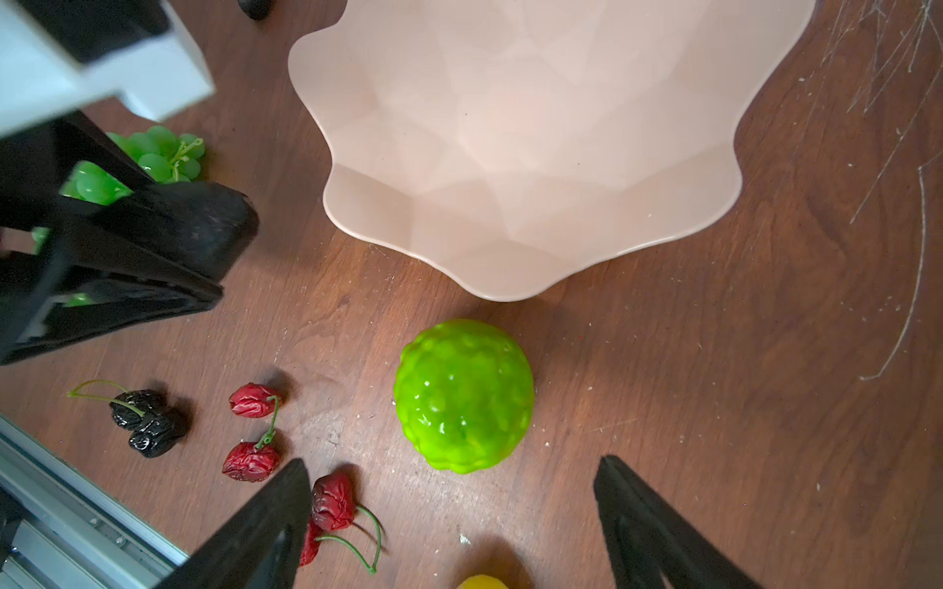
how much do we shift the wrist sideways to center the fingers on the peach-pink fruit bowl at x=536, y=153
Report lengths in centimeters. It comes to 5.9 cm to the right.
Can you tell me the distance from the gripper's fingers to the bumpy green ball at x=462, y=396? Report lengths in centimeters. The fingertips are 5.7 cm from the bumpy green ball at x=462, y=396.
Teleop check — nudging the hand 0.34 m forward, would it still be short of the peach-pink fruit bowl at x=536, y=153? no
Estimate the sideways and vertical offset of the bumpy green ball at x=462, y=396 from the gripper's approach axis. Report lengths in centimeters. The in-plane displacement from the gripper axis to the bumpy green ball at x=462, y=396 amounts to 0.6 cm to the right and 2.2 cm down.
